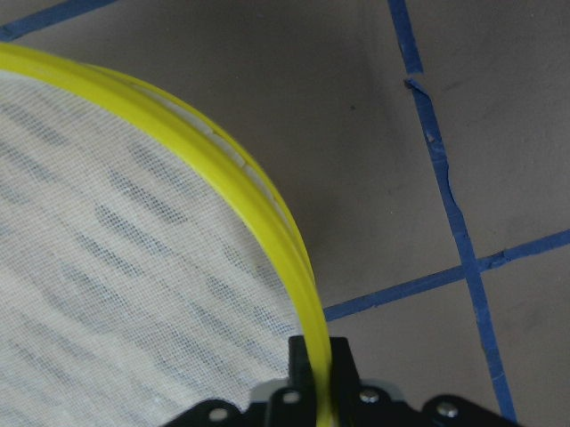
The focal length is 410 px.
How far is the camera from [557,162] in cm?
26.3

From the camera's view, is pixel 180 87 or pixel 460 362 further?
pixel 460 362

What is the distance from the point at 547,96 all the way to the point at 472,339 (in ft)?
0.55

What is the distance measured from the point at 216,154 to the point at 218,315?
0.07 m

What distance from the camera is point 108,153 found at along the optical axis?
15.0 cm

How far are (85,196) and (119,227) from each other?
17 mm

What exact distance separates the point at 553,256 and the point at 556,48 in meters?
0.13

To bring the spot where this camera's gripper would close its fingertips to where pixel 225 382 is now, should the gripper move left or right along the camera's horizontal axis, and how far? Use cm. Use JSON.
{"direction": "left", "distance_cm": 3.7}

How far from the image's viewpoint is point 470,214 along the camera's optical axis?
0.887ft

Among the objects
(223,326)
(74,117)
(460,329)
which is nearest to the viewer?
(74,117)

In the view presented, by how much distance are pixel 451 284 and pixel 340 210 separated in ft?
0.30

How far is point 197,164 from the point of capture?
11.8 cm

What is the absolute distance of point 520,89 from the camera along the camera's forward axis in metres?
0.26

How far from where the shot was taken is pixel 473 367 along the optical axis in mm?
290

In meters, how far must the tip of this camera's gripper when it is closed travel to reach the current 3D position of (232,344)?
0.04

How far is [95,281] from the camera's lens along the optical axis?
16.4 cm

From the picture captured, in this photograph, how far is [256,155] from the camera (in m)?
0.26

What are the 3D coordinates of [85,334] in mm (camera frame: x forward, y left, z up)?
(170, 83, -50)

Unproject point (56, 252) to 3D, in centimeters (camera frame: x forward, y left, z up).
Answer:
(16.0, 8.9, -1.5)

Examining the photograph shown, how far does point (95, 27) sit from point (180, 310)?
18.9cm

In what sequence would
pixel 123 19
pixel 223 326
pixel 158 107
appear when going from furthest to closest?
pixel 123 19
pixel 223 326
pixel 158 107

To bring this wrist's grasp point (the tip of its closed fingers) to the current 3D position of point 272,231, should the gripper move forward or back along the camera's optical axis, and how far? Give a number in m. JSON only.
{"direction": "back", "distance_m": 0.035}

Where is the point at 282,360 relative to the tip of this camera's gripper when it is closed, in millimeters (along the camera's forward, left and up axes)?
(7, 13, -2)

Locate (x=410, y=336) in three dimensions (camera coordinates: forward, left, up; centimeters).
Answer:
(28.6, -8.5, -8.5)

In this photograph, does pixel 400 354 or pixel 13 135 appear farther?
pixel 400 354

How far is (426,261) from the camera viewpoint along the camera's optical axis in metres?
0.28

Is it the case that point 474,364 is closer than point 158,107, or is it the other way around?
point 158,107
